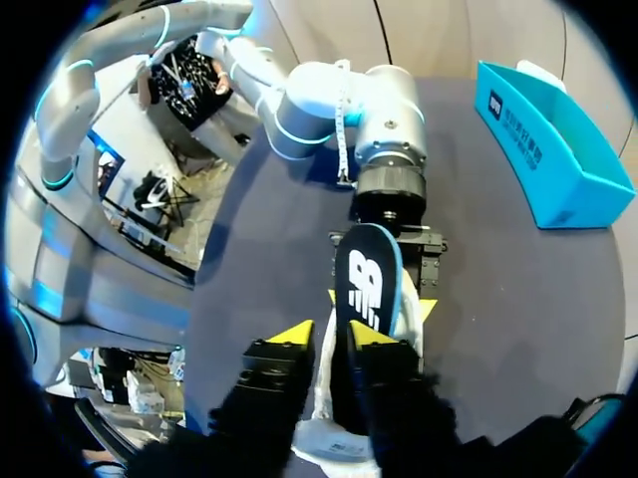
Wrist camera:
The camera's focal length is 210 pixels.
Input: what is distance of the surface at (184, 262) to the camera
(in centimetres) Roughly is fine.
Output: 156
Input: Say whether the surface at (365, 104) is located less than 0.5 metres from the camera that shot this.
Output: Yep.
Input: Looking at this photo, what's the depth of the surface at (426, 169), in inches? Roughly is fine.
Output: 13
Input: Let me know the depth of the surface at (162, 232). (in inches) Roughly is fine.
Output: 72
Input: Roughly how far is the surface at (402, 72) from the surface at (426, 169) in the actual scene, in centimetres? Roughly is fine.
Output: 18
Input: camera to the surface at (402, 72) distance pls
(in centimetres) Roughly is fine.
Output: 23
